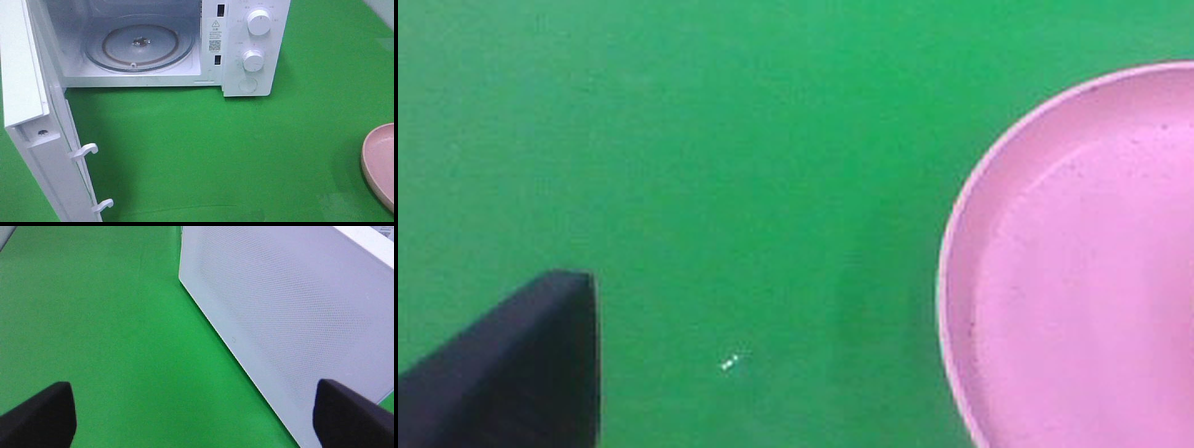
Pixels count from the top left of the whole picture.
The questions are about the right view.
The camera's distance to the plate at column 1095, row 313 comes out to 39.8 cm.
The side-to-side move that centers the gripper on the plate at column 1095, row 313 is 6.1 cm to the right.
